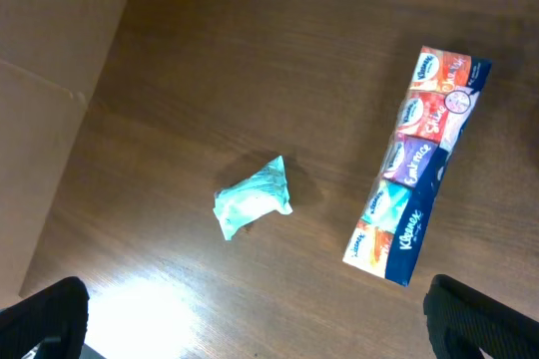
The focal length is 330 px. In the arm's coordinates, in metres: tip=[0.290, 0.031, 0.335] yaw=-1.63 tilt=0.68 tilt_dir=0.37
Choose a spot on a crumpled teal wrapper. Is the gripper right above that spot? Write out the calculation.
Crumpled teal wrapper: at (252, 195)
Where the gripper would land: (347, 248)
Error right in the image ≈ -0.123 m
Error up in the image ≈ 0.064 m
Image right, in the arm's axes = (cos(yaw), sin(yaw)) = (cos(-1.63), sin(-1.63)) = (-0.059, -0.998)
Image up, in the arm's axes = (-sin(yaw), cos(yaw)) = (0.998, -0.059)
Move = error right · image right + error up · image up = -0.123 · (-0.059, -0.998) + 0.064 · (0.998, -0.059) = (0.071, 0.119) m
Target = tip + move = (0.290, 0.031) + (0.071, 0.119) = (0.361, 0.150) m
Distance to move = √(0.071² + 0.119²) = 0.139 m
Lined up (within 0.02 m)? 0.139 ≥ 0.02, so no
